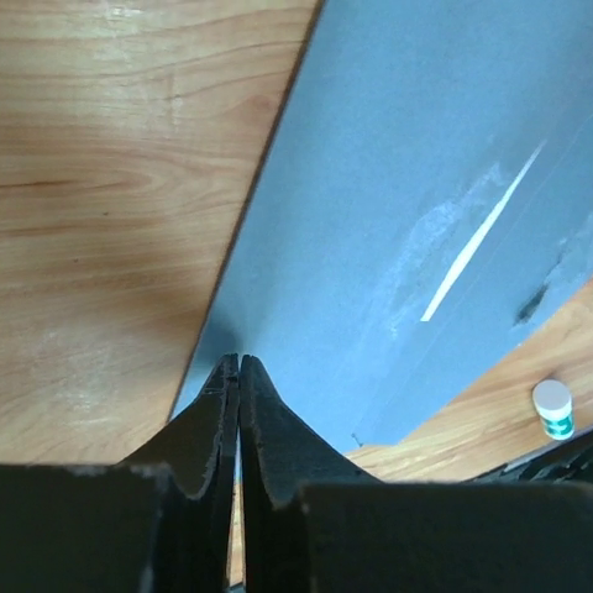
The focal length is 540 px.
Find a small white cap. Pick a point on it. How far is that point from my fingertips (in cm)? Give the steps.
Where the fingertips would meet: at (238, 364), depth ≈ 14.9 cm
Small white cap: at (551, 395), depth ≈ 31.4 cm
Ahead = object depth - fingertip depth = 31.4 - 14.9 = 16.5 cm
Right of the fingertips ≈ 18.4 cm
Down from the fingertips ≈ 3.8 cm
Total distance = sqrt(ahead^2 + right^2 + down^2) = sqrt(16.5^2 + 18.4^2 + 3.8^2) = 25.0 cm
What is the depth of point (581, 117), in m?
0.152
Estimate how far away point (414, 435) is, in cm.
27.6
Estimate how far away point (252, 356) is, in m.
0.142
